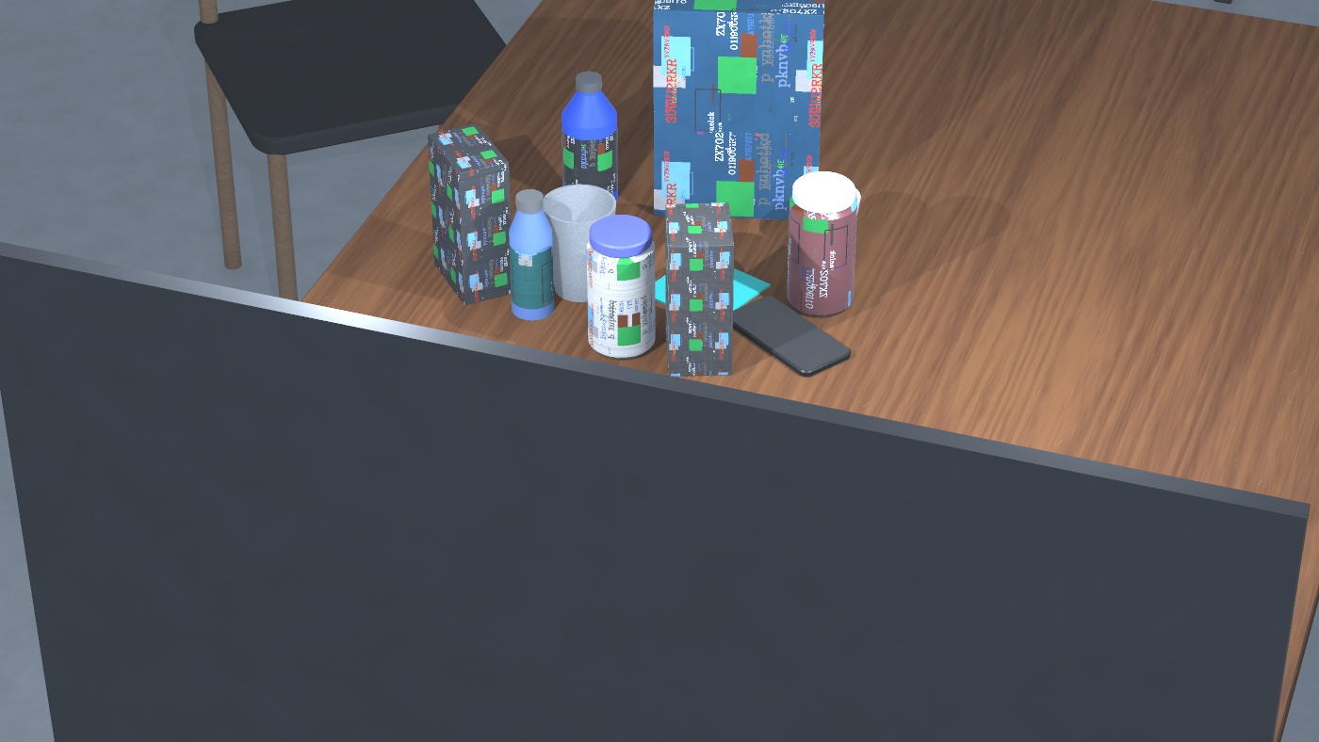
Operator: What does the bottle located at (x=590, y=137) measure across?
Robot: 0.06 meters.
Operator: The box located at (x=699, y=289) and the bottle located at (x=590, y=137): distance?
Robot: 0.36 meters.
